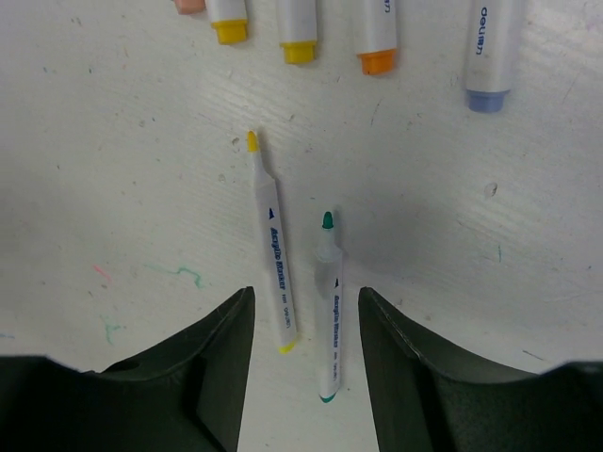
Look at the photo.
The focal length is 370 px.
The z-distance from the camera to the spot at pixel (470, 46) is 113mm.
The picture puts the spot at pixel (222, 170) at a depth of 161mm.
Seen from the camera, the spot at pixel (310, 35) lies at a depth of 121mm.
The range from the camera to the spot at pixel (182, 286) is 202mm.
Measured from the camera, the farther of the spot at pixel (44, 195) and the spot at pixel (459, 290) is the spot at pixel (44, 195).
